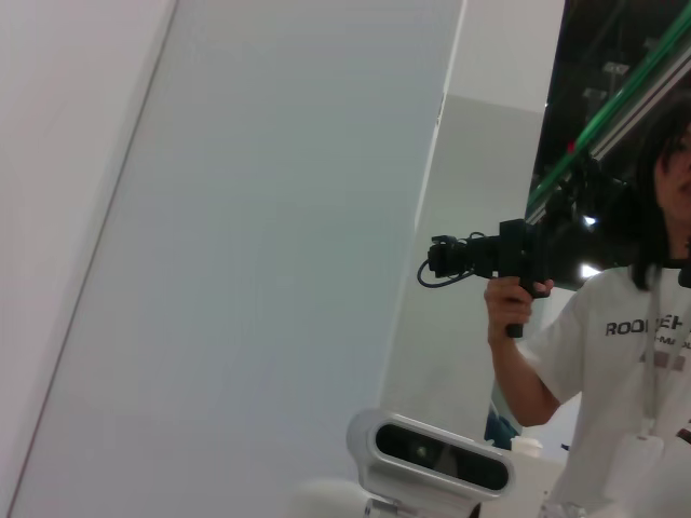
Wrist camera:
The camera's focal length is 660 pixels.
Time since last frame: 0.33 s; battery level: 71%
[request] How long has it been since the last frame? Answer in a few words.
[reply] 0.33 s
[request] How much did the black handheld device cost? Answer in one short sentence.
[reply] I can't tell its price from the photo.
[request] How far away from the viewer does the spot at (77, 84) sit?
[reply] 0.670m or so.
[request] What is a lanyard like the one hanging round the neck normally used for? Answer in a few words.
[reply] Carrying a badge or pass
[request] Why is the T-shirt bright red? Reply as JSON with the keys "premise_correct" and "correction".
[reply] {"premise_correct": false, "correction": "The T-shirt is white, not bright red."}
